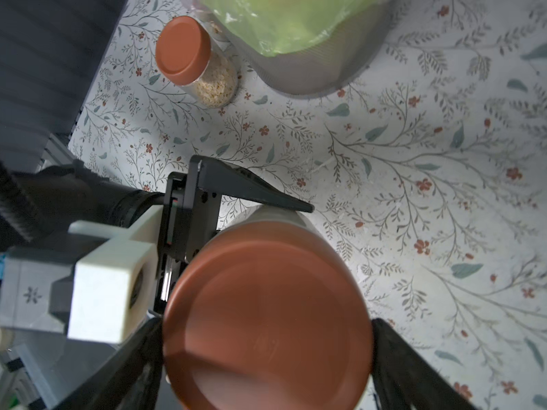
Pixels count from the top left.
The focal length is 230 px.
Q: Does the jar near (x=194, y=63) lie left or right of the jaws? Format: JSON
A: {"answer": "left"}
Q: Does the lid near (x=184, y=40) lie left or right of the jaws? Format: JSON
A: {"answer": "left"}
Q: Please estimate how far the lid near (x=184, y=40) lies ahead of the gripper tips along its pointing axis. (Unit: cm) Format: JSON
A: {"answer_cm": 31.0}
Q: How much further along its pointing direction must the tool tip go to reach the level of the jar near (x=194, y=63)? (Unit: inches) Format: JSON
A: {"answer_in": 11.5}
